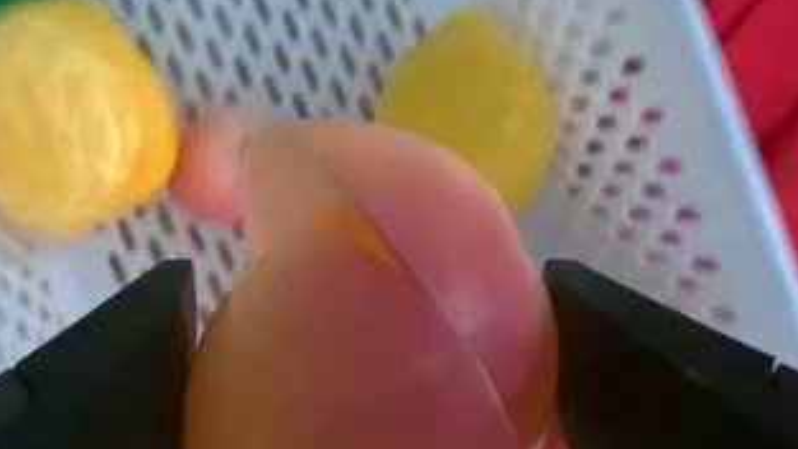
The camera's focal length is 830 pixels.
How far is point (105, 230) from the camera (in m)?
0.22
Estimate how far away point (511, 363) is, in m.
0.09
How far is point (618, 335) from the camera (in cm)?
8.5
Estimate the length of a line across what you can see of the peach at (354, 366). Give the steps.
Actual size ≈ 4.0 cm
Edges: (196, 370), (555, 362)
Size in pixels = √((555 − 196)² + (370 − 362)²) = 359 px
